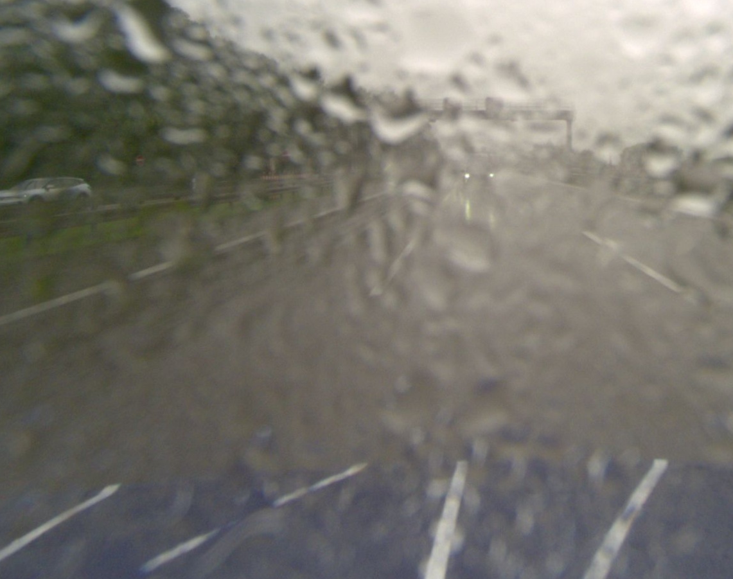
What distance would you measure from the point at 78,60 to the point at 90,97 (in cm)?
548

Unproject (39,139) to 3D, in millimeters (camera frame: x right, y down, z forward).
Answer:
(-40126, -19411, 79128)

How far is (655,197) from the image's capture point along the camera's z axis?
21.7 metres

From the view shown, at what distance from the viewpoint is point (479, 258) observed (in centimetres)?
965

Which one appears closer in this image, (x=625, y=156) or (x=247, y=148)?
(x=625, y=156)

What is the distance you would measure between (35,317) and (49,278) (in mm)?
3130

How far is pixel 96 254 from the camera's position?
44.3ft

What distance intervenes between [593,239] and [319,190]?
2552 cm

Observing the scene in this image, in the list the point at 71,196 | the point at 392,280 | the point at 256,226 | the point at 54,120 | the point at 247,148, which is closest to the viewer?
the point at 392,280

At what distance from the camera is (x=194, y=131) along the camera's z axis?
191ft

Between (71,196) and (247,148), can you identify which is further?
(247,148)

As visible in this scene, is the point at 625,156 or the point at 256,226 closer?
the point at 256,226

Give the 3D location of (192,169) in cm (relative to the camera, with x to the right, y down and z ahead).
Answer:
(-1525, -1117, 5535)

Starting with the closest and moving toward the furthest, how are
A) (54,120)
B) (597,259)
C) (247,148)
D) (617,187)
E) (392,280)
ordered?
(392,280) → (597,259) → (617,187) → (247,148) → (54,120)

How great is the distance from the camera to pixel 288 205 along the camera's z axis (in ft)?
85.5

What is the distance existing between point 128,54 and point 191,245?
257ft

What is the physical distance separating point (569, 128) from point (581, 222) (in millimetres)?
37678

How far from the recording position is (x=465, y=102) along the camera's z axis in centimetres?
4936

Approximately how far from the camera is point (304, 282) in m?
8.96

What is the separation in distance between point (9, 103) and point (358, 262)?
75974 mm

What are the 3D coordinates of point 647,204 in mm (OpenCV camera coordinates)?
(9904, -2854, 19021)

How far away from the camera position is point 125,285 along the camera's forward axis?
970 cm

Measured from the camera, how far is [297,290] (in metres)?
8.36
